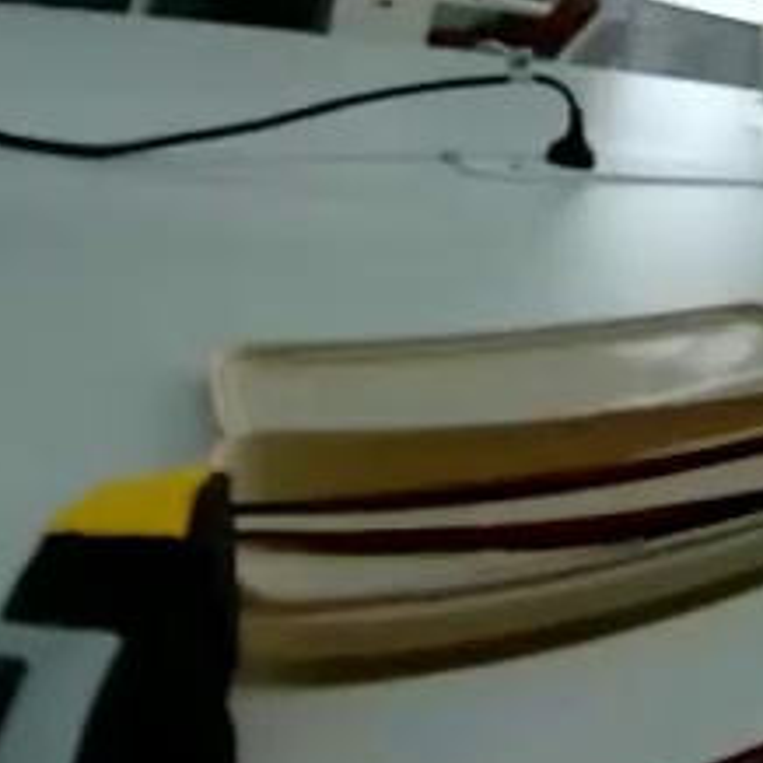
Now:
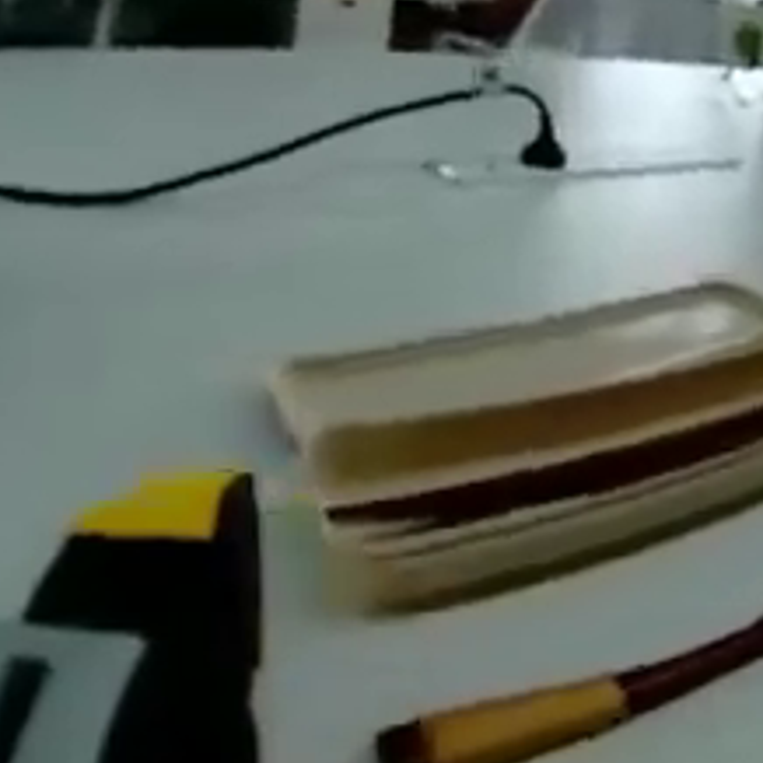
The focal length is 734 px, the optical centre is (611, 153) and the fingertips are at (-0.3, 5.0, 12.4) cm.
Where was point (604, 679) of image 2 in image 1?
out of view
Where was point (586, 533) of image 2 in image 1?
[579, 598]
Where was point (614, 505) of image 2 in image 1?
[616, 565]
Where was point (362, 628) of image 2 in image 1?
[280, 693]
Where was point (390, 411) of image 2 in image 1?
[354, 417]
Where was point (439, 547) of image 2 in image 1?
[384, 600]
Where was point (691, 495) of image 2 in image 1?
[715, 557]
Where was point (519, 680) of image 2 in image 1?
out of view
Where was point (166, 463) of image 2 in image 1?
[115, 454]
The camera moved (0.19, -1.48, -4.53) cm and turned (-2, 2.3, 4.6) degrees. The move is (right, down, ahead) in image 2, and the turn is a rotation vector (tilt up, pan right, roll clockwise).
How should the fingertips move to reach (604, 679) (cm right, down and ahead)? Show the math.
In image 1: out of view, so can't triangulate
Depth by eye ≈ 13.6 cm
Right of the camera ≈ -0.2 cm
Down from the camera ≈ 12.0 cm
From the fingertips = (right, down, depth) - fingertips = (-0.2, 12.0, 13.6) - (-0.3, 5.0, 12.4) = (0.1, 7.0, 1.2) cm
Between the fingers? no
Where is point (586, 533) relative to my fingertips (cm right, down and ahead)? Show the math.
In image 1: (579, 598)
Lens distortion: too large to triangulate
Depth by eye ≈ 18.3 cm
Right of the camera ≈ -0.7 cm
Down from the camera ≈ 10.5 cm
From the fingertips = (right, down, depth) - fingertips = (-0.7, 10.5, 18.3) - (-0.3, 5.0, 12.4) = (-0.4, 5.5, 5.9) cm
Between the fingers? no
